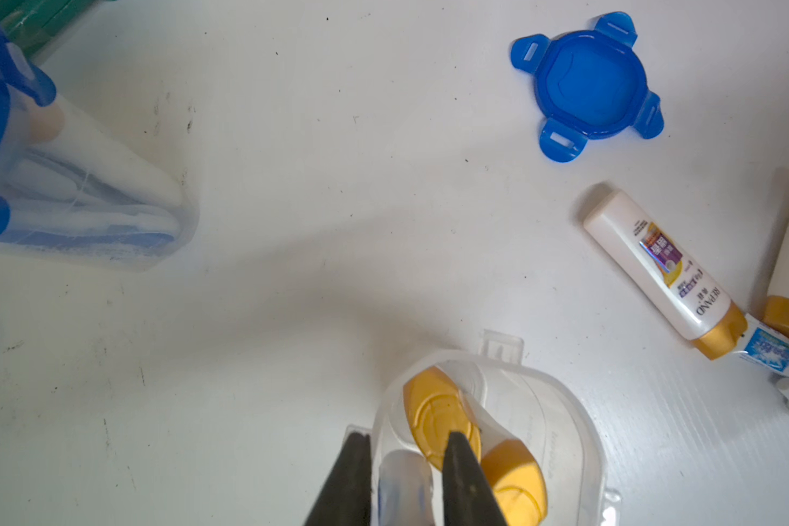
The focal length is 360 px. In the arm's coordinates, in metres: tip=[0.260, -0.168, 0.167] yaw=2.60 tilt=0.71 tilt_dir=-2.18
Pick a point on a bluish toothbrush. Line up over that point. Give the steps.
Bluish toothbrush: pixel (404, 501)
Spot straight below the gripper: (407, 450)
Gap right in the image ≈ -0.002 m
Gap up in the image ≈ -0.005 m
Image right, in the arm's axes = (cos(yaw), sin(yaw)) = (cos(2.60), sin(2.60)) = (-0.857, 0.516)
Image up, in the arm's axes = (-sin(yaw), cos(yaw)) = (-0.516, -0.857)
Move = gap right × image right + gap up × image up = -0.002 × (-0.857, 0.516) + (-0.005) × (-0.516, -0.857) = (0.004, 0.003) m
Target = tip + move = (0.260, -0.168) + (0.004, 0.003) = (0.264, -0.165) m
Length of the move = √(0.004² + 0.003²) = 0.005 m
Lined up already (within 0.02 m)? 0.005 < 0.02, so yes
